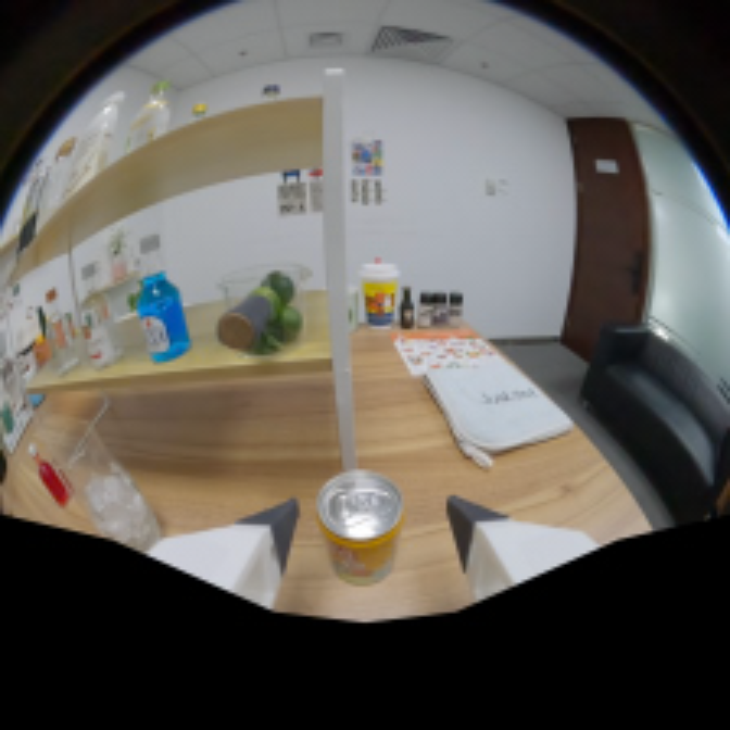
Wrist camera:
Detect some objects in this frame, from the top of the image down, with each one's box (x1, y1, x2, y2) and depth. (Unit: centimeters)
- blue bottle: [137, 235, 192, 362]; 16.8 cm
- yellow paper cup: [362, 257, 401, 329]; 59.0 cm
- clear fruit bowl: [218, 264, 313, 358]; 15.3 cm
- green lime: [261, 270, 297, 306]; 17.4 cm
- green lime: [280, 306, 303, 342]; 18.6 cm
- yellow metal can: [316, 469, 404, 587]; 15.1 cm

